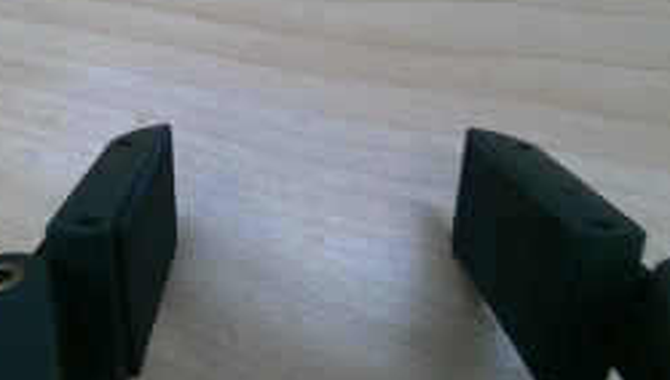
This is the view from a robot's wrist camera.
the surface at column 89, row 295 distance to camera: 7 centimetres
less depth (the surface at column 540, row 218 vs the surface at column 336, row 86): The surface at column 540, row 218
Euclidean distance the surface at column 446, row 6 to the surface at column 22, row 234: 11 centimetres
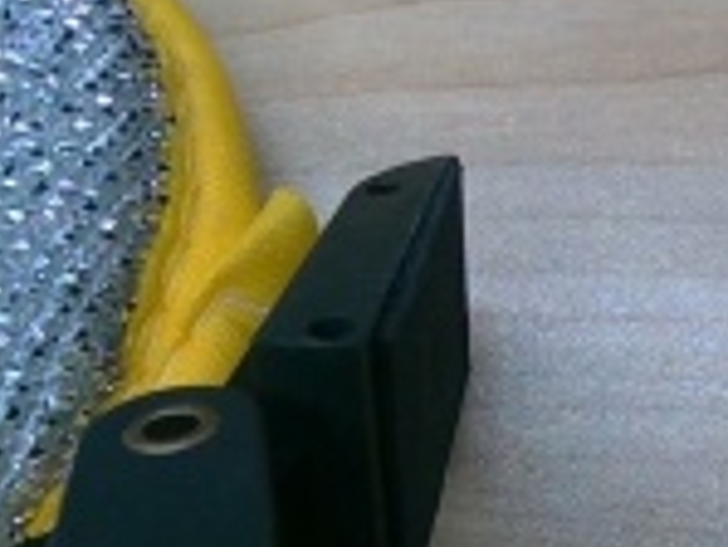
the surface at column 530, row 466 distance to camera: 11 centimetres
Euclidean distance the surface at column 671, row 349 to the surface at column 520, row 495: 2 centimetres
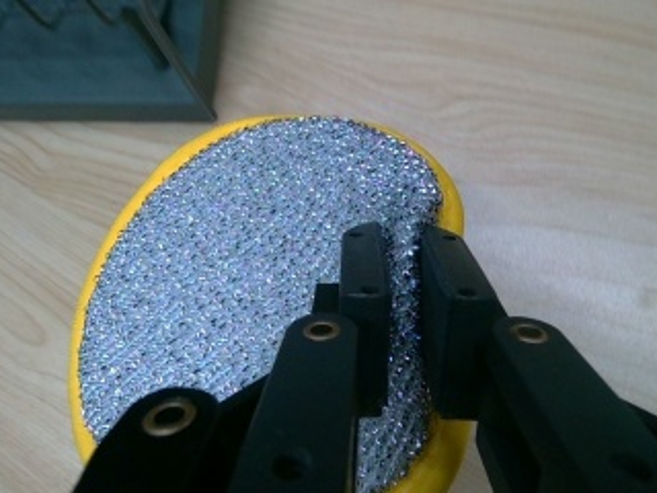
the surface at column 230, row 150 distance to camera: 13 centimetres
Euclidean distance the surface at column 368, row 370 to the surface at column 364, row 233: 3 centimetres
